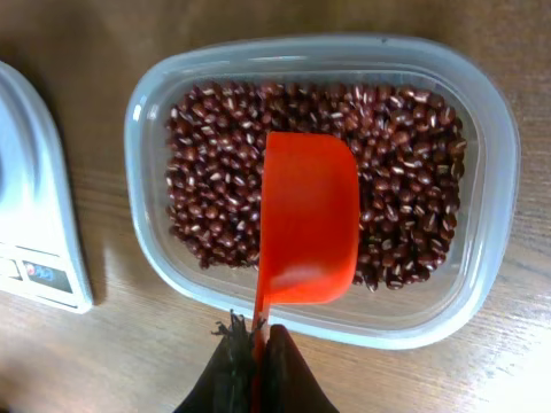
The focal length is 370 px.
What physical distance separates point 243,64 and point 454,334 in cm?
18.3

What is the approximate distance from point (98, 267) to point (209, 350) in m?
0.126

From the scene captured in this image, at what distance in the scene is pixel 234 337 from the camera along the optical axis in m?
0.082

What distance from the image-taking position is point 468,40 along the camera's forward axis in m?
0.175

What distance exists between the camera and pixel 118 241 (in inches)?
12.13

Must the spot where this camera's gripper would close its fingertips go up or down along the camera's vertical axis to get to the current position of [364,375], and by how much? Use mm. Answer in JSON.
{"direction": "down", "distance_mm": 75}

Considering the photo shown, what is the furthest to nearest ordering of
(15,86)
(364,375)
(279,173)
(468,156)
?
1. (15,86)
2. (364,375)
3. (468,156)
4. (279,173)

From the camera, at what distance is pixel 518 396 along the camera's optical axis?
0.207 m

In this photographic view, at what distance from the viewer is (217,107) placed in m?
0.175

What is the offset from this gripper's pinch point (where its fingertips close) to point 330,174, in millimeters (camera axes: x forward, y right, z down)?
(10, 19, -43)

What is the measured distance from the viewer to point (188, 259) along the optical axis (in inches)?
7.64

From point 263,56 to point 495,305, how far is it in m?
0.173

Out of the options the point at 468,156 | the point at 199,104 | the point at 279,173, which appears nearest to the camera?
the point at 279,173

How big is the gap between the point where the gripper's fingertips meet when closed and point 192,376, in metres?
0.253

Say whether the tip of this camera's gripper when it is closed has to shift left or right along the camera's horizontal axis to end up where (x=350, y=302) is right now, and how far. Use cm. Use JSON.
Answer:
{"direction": "right", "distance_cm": 3.7}

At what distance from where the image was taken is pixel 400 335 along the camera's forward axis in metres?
0.146

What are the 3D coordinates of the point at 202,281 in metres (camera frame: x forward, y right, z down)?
(0.188, -0.037, 0.038)

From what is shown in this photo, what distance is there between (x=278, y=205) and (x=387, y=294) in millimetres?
95

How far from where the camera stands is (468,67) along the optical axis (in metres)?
0.116

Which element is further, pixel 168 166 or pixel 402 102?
pixel 168 166

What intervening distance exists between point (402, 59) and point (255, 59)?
55 mm

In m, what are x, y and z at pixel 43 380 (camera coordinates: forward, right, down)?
(0.423, -0.272, 0.203)

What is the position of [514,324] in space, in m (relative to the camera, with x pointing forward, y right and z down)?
(0.198, 0.125, 0.062)

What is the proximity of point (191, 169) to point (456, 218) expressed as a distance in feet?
0.407

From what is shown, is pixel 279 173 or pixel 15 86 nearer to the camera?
pixel 279 173

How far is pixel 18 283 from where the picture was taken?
1.186 ft

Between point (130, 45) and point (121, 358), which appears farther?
point (121, 358)
